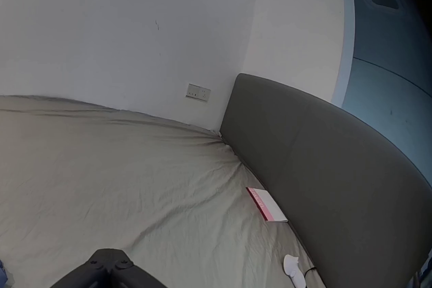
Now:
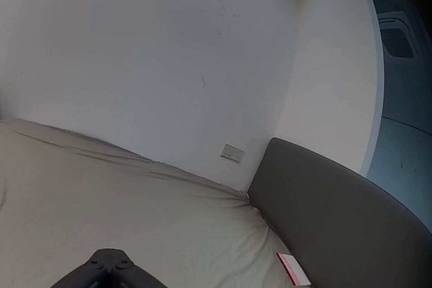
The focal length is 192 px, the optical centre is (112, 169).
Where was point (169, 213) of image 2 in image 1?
[123, 154]
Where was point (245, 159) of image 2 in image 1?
[213, 98]
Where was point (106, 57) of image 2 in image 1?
[55, 19]
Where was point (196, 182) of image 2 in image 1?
[162, 124]
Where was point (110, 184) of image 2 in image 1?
[67, 135]
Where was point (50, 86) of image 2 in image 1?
[9, 58]
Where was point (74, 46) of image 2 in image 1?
[24, 15]
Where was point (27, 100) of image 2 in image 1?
out of view
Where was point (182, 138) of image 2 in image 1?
[142, 84]
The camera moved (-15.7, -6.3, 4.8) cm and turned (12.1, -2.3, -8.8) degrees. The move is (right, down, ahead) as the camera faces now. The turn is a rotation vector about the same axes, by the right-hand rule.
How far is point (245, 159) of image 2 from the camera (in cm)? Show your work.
In image 1: (213, 98)
Lens distortion: too large to triangulate
Estimated depth ≈ 123.4 cm
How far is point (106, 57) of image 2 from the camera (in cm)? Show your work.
In image 1: (55, 19)
Lens distortion: too large to triangulate
Estimated depth ≈ 120.6 cm
